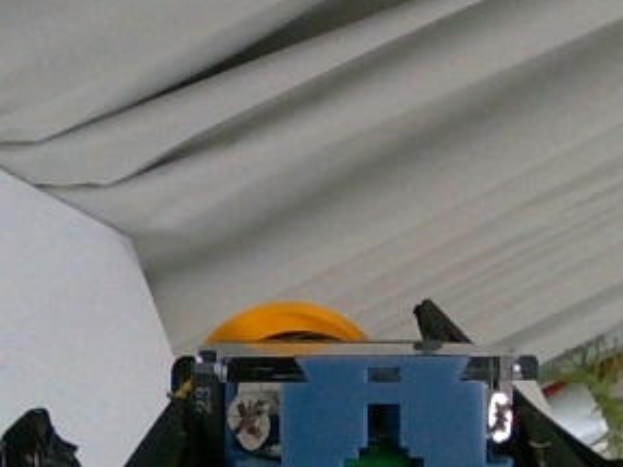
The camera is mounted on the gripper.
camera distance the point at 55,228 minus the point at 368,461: 69.6 centimetres
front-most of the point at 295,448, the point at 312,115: the point at 295,448
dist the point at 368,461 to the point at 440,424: 0.8 centimetres
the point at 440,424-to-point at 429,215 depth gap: 92.1 centimetres
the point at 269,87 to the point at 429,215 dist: 35.0 centimetres
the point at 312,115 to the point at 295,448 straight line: 71.6 centimetres
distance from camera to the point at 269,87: 71.7 centimetres
